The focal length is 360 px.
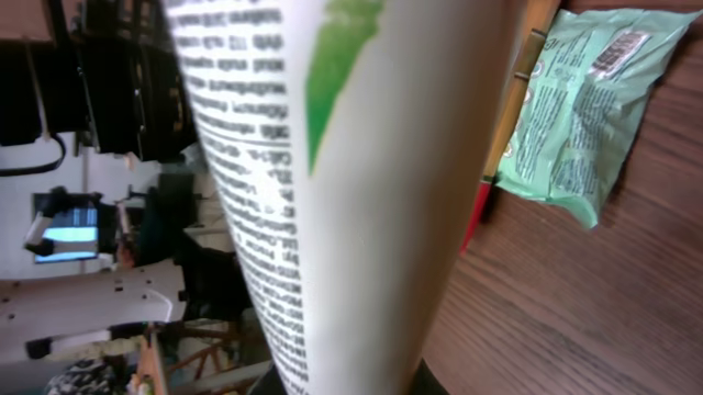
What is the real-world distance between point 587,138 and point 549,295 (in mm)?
114

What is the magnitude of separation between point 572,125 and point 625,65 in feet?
0.133

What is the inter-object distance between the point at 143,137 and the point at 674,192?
1.036 feet

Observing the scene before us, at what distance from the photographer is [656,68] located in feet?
0.642

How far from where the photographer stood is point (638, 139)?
0.711 ft

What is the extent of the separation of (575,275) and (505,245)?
0.173 ft

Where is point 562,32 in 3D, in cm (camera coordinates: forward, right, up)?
(23.3, 14.2, 10.8)

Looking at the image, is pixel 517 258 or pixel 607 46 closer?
pixel 607 46

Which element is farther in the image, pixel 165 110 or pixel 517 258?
pixel 517 258

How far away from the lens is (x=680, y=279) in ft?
0.655

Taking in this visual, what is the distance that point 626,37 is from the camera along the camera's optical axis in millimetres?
201

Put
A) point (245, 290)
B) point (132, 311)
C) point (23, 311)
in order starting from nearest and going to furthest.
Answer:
point (23, 311), point (132, 311), point (245, 290)

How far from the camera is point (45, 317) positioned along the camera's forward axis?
36.4 centimetres

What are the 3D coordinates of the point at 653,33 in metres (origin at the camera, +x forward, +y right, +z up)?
(0.192, 0.166, 0.089)

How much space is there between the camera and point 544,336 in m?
0.257

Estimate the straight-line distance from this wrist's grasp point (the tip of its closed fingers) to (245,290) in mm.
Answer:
418

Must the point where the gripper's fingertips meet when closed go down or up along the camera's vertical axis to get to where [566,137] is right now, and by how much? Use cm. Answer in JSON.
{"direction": "up", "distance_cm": 7.1}

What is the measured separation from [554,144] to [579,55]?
5.6cm

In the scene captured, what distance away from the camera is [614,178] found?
21.5 cm

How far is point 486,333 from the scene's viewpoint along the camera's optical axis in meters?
0.294

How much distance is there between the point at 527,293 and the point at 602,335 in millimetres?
52

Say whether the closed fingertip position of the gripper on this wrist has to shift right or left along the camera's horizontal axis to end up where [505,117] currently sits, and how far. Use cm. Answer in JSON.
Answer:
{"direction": "right", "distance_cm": 11.2}

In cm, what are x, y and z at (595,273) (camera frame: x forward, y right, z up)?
(23.2, 16.3, -5.1)

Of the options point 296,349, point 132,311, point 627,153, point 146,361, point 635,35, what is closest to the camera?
point 296,349

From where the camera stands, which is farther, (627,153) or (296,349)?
(627,153)

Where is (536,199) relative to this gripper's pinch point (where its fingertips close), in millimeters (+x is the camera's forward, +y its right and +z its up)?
(146, 128, 33)

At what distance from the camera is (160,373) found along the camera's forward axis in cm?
140.9
